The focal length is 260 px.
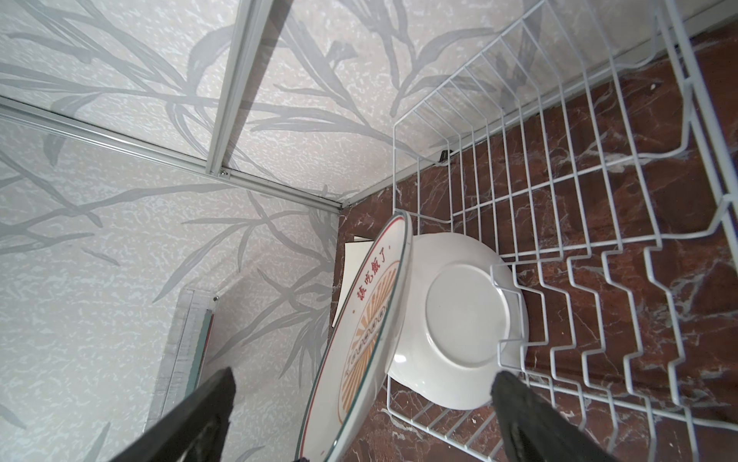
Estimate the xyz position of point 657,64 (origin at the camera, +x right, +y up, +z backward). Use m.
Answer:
(0.329, 0.175, -0.287)

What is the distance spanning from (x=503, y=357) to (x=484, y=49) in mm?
366

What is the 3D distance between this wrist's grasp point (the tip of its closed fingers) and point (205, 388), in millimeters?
49

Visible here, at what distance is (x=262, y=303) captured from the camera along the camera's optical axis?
2.487ft

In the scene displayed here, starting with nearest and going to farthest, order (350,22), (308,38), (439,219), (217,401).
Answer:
1. (217,401)
2. (350,22)
3. (308,38)
4. (439,219)

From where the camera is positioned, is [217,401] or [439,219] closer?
[217,401]

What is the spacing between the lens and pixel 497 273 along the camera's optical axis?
1.098ft

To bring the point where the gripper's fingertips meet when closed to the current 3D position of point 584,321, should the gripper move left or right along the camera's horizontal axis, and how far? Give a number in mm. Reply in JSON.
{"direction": "right", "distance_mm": 258}

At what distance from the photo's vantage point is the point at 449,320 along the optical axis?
305 mm

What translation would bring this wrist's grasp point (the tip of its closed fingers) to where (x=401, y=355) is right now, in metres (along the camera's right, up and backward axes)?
(0.050, -0.082, -0.205)

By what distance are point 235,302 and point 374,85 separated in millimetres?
624

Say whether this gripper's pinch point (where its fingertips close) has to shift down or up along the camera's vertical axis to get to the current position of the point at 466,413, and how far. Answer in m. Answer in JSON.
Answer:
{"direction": "down", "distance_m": 0.199}

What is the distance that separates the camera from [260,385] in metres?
0.726

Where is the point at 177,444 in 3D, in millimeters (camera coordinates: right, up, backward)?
(-46, -50, -66)

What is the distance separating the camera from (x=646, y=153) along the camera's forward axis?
0.272 metres

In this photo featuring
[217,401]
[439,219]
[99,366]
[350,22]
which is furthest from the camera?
[99,366]

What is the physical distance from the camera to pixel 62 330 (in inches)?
21.09

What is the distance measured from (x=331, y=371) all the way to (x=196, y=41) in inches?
18.06

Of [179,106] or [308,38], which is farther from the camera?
[179,106]

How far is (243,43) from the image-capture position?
0.328 m

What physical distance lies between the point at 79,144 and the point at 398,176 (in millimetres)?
740

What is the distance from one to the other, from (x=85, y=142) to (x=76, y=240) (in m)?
0.211

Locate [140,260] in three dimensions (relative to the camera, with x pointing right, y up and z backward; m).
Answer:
(-0.525, -0.062, -0.621)

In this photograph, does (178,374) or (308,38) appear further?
(178,374)

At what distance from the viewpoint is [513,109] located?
1.385 ft

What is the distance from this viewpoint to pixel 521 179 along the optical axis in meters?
0.386

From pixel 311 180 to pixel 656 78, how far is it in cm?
67.9
